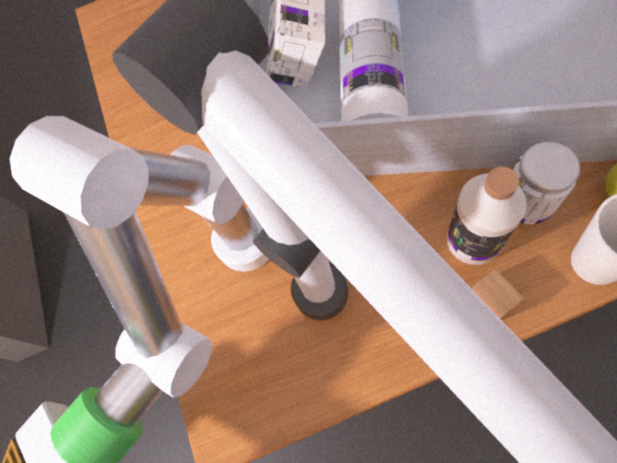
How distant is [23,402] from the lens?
1.313 metres

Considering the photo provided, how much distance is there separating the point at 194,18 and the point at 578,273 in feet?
1.729

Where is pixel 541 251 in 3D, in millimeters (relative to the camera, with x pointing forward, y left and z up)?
(583, -285, -24)

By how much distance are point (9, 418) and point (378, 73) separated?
133.7cm

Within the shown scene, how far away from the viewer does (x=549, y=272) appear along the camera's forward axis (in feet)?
1.876

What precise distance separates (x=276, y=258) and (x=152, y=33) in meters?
0.226

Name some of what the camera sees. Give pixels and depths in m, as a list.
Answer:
- bottle (486,216): 0.484 m
- block (498,293): 0.534 m
- jar (545,178): 0.516 m

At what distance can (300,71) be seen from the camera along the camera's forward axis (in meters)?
0.689

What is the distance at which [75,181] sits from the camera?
0.304m

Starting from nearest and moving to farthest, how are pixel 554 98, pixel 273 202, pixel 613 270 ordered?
pixel 273 202 → pixel 613 270 → pixel 554 98

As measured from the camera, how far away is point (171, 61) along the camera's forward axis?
21.1cm

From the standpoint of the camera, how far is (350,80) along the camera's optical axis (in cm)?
62.3

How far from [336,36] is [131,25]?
0.363 meters

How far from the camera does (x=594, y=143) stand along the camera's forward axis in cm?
58.1

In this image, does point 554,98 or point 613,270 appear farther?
point 554,98

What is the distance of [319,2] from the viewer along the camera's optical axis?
0.667 metres

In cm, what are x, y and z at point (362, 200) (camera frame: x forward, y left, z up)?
(21.5, -2.4, 1.4)
